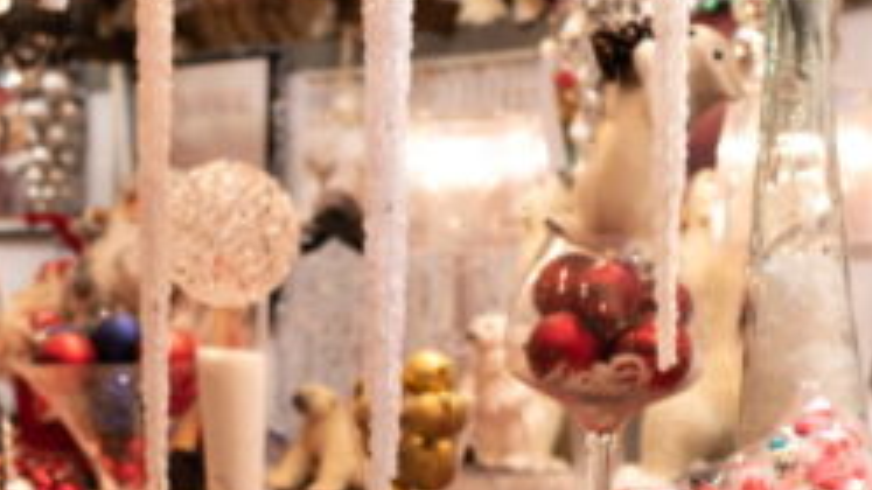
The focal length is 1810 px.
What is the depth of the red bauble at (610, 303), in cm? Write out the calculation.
Edge pixels: (614, 258), (614, 338)
Actual span ≈ 7.9 cm
Apparent span = 338 − 258 = 80 px
Depth = focal length × actual span / apparent span = 1810 × 7.9 / 80 = 178.7 cm
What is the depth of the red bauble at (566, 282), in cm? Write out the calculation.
Edge pixels: (535, 311), (593, 258)
Actual span ≈ 7.9 cm
Apparent span = √((593 − 535)² + (311 − 258)²) = 79 px
Depth = focal length × actual span / apparent span = 1810 × 7.9 / 79 = 181.0 cm
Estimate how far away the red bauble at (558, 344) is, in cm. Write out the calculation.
Edge pixels: (523, 346), (601, 346)
Actual span ≈ 7.7 cm
Apparent span = 601 − 523 = 78 px
Depth = focal length × actual span / apparent span = 1810 × 7.7 / 78 = 178.7 cm
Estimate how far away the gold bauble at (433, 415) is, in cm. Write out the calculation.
Edge pixels: (400, 415), (466, 415)
Actual span ≈ 7.6 cm
Apparent span = 466 − 400 = 66 px
Depth = focal length × actual span / apparent span = 1810 × 7.6 / 66 = 208.4 cm
